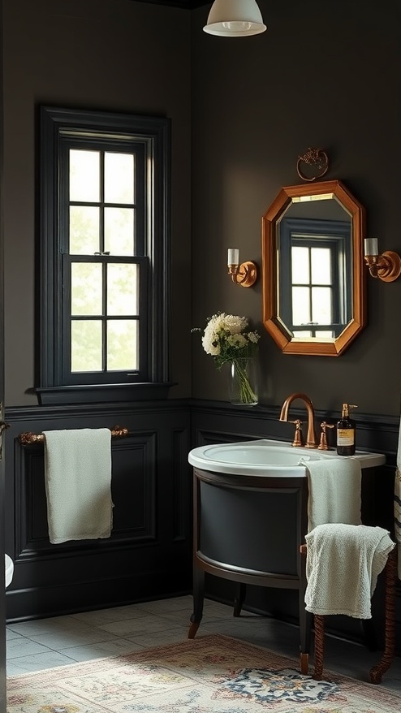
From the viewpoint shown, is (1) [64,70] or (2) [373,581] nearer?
(2) [373,581]

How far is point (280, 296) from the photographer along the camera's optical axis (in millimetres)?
4810

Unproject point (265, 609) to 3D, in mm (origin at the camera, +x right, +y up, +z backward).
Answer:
(305, -1179, -4910)

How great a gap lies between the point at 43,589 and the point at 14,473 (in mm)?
580

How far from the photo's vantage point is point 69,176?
16.5 feet

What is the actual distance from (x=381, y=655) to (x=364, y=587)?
0.55 meters

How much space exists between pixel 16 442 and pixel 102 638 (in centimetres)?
97

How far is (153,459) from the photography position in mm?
5317

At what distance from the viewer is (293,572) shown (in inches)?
162

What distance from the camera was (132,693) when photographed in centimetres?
386

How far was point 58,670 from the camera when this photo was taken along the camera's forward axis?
4147 mm

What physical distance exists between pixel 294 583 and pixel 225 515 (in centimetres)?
41

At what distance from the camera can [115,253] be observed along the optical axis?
5.20 m

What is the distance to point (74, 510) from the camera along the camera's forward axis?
16.2 feet

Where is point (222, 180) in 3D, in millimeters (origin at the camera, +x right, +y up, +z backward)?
(107, 871, -5183)

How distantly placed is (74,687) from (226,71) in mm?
2946

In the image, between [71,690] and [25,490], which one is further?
[25,490]

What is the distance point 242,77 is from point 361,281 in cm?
132

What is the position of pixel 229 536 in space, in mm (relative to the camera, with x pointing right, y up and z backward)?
(118, -739, -4325)

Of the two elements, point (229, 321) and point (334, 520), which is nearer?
point (334, 520)

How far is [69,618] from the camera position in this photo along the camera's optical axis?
4.95 metres
